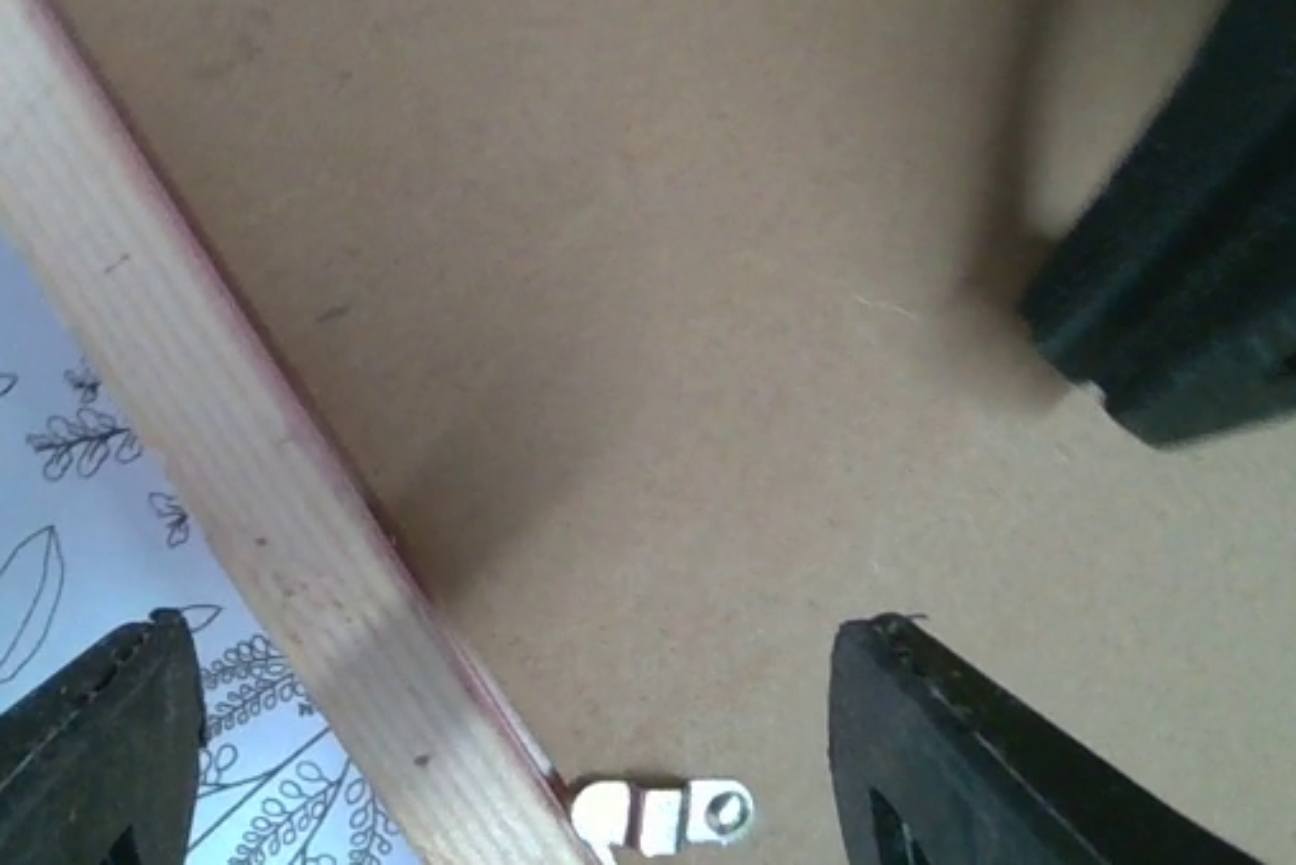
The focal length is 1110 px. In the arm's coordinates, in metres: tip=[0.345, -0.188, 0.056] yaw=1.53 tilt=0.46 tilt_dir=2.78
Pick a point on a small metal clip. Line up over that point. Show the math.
Small metal clip: pixel (656, 820)
Where the gripper would land: (466, 569)
Error right in the picture ≈ 0.023 m
Error up in the picture ≈ -0.032 m
Picture right, in the arm's axes = (cos(yaw), sin(yaw)) = (cos(1.53), sin(1.53)) = (0.041, 0.999)
Picture up, in the arm's axes = (-sin(yaw), cos(yaw)) = (-0.999, 0.041)
Move = error right * picture right + error up * picture up = 0.023 * (0.041, 0.999) + (-0.032) * (-0.999, 0.041) = (0.033, 0.022) m
New position = tip + move = (0.345, -0.188) + (0.033, 0.022) = (0.378, -0.166) m
Length of the move = sqrt(0.033^2 + 0.022^2) = 0.040 m
Lined up before the move (within 0.02 m)? 0.040 >= 0.02, so no
